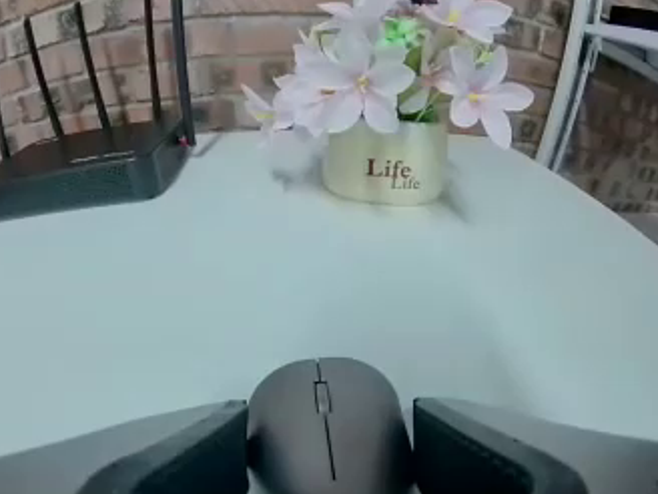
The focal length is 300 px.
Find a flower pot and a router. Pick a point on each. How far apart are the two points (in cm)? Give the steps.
Flower pot: pixel (398, 167), depth ≈ 25.9 cm
Router: pixel (131, 161), depth ≈ 25.3 cm
Gap across the image ≈ 25.0 cm
Depth gap = 25.9 - 25.3 = 0.6 cm
Straight-line distance = √(gap across the image² + depth gap²) = √(25.0² + 0.6²) = 25.0 cm
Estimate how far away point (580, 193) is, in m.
0.352
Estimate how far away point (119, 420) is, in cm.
11.5
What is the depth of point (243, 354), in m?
0.150
